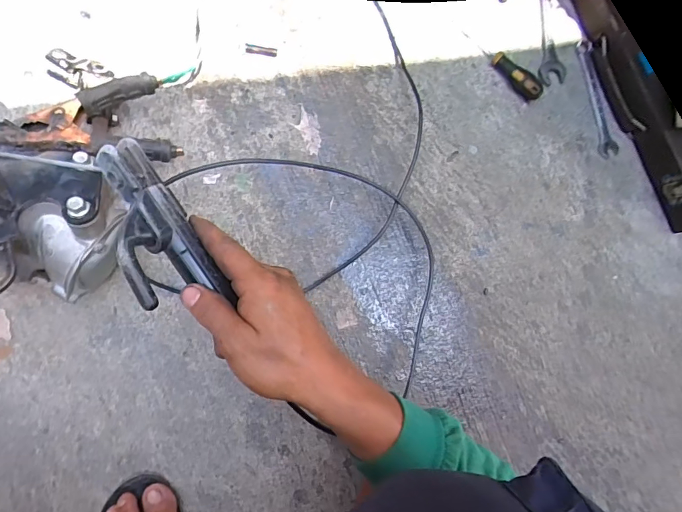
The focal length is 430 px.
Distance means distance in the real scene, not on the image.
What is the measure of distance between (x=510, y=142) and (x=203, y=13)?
43.6 centimetres

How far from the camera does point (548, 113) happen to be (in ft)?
1.943

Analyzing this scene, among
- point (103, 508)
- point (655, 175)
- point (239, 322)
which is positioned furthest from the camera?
point (655, 175)

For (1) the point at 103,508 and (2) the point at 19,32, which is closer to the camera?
(1) the point at 103,508

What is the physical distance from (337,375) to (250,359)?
0.062 m

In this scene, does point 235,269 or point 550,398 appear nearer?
point 235,269

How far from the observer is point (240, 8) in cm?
54.4

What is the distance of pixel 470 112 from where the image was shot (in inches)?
22.61

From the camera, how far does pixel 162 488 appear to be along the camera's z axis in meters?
0.462

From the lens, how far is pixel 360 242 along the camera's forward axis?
0.531 metres

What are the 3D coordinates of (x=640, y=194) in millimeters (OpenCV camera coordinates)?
(426, -87, 606)

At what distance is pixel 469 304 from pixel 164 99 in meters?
0.460

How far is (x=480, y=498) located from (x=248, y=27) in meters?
0.566

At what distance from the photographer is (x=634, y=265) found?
1.959ft

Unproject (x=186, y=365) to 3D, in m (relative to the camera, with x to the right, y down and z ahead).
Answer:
(-0.180, 0.128, 0.497)

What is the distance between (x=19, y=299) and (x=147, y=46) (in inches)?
13.34

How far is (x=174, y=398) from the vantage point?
493 mm

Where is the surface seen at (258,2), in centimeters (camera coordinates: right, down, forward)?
(-10.6, -32.7, 55.0)

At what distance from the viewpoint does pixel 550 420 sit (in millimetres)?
545

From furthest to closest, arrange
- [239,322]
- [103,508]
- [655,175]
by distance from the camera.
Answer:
[655,175]
[103,508]
[239,322]

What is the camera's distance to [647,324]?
593 millimetres

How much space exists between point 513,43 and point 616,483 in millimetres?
603
